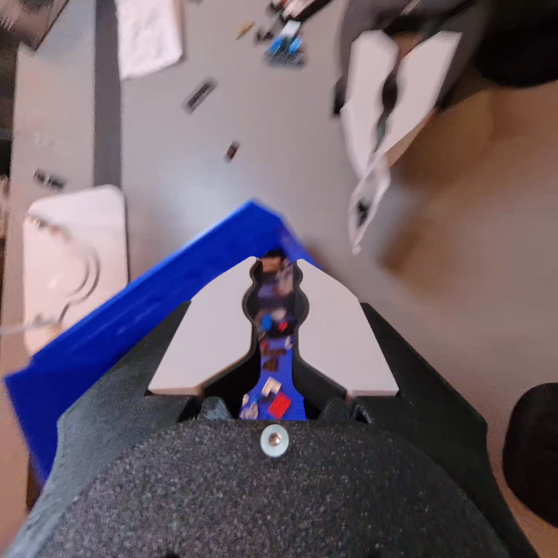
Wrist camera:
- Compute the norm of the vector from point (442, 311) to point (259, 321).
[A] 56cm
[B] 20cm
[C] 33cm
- [B] 20cm
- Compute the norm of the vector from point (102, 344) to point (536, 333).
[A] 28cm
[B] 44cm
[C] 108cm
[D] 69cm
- [B] 44cm
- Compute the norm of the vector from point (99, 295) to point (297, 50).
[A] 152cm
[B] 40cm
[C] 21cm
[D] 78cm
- [B] 40cm
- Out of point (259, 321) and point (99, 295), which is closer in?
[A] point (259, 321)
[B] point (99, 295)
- [A] point (259, 321)
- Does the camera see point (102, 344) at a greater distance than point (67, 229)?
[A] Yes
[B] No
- [B] No
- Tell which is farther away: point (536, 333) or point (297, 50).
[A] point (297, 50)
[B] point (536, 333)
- [A] point (297, 50)
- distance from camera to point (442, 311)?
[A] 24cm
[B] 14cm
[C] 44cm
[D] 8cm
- [A] 24cm
